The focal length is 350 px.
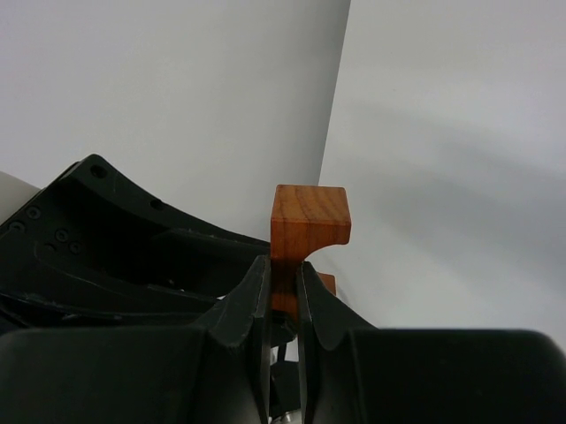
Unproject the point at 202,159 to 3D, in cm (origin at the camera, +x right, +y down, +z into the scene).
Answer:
(-17.3, -11.3, 68.9)

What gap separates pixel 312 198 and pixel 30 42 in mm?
603

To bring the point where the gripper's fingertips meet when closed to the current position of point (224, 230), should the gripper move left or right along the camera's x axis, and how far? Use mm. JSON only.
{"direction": "left", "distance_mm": 31}

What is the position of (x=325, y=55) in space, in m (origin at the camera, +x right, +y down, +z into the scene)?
(0.073, -0.322, 0.692)

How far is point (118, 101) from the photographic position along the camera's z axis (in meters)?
0.59

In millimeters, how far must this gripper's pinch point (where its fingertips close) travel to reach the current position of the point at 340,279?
475

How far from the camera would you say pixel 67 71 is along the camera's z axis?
0.55 meters

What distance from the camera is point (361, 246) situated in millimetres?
548

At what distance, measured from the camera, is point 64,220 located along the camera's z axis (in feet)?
0.54

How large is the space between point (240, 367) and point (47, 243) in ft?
0.47

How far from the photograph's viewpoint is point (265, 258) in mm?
140

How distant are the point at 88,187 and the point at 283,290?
0.10m

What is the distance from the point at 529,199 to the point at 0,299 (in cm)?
37.3

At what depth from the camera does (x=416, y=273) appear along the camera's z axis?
0.44 metres

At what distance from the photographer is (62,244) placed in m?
0.16

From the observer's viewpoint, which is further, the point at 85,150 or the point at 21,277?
the point at 85,150

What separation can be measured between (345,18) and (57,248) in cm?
69.0

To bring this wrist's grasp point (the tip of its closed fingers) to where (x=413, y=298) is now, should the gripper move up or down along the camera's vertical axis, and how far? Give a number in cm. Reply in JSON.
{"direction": "down", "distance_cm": 8.3}

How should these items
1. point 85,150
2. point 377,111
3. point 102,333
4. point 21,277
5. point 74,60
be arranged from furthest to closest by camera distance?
point 85,150, point 74,60, point 377,111, point 21,277, point 102,333

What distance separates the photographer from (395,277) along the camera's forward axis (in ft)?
1.56

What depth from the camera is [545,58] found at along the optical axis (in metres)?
0.30

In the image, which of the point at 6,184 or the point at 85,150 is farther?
the point at 85,150

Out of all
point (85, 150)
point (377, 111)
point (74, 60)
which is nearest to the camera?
point (377, 111)

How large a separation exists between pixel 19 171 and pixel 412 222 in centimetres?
63.0

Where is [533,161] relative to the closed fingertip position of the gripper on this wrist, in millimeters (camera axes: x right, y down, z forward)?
(220, -71, 157)

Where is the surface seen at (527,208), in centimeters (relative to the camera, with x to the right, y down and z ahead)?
(21.5, -0.7, 31.1)

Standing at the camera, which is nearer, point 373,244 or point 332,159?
point 373,244
